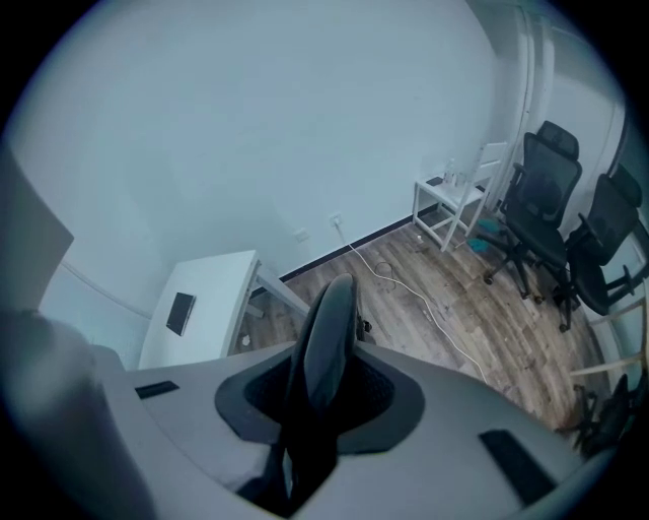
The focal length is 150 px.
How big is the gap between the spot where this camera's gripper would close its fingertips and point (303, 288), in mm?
1150

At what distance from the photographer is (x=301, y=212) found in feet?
2.960

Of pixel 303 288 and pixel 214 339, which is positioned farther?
pixel 303 288

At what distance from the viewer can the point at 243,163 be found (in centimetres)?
58.6

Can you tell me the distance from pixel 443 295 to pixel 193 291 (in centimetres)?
139.9

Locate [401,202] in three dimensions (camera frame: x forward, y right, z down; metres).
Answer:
(1.119, 0.607, -0.486)

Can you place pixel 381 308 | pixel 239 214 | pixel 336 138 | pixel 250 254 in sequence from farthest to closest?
pixel 381 308
pixel 239 214
pixel 336 138
pixel 250 254

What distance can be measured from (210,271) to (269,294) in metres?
0.848

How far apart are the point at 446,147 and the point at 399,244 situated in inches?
35.09

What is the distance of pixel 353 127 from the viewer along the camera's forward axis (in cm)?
61.9

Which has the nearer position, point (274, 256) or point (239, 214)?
point (239, 214)

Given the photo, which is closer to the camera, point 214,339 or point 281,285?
point 214,339

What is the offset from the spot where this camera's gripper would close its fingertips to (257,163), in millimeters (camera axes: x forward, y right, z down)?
(503, -318, -522)

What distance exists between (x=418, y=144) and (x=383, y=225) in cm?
67.3

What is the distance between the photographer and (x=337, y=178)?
811 millimetres

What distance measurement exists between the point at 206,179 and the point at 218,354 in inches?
29.11

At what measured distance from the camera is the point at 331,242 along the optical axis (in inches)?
46.20

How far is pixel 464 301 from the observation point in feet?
2.737

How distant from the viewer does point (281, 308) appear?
119.1 cm

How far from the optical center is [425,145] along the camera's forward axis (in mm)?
789

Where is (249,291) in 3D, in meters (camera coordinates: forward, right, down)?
(0.450, -0.241, 0.093)

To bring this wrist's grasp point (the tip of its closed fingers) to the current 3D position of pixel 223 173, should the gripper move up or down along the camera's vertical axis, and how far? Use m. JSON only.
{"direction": "up", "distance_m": 0.473}

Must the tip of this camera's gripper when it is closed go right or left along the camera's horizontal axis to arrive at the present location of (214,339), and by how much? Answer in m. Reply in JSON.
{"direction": "left", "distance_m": 0.286}

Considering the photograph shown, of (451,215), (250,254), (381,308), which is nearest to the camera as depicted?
(250,254)

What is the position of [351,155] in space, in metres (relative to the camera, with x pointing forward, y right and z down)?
(0.735, 0.139, -0.586)

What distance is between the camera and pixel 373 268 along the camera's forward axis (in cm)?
116.9

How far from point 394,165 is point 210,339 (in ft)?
4.106
